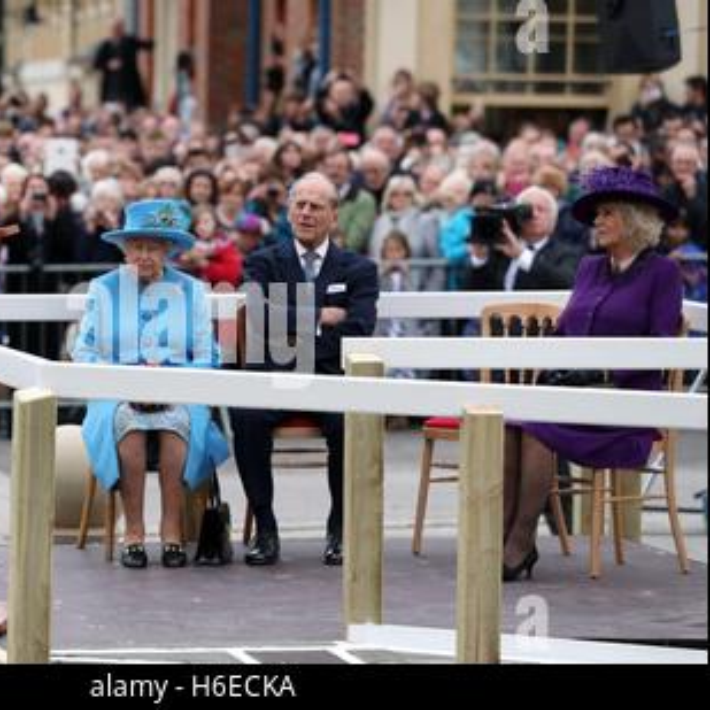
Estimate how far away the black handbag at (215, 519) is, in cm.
1170.3
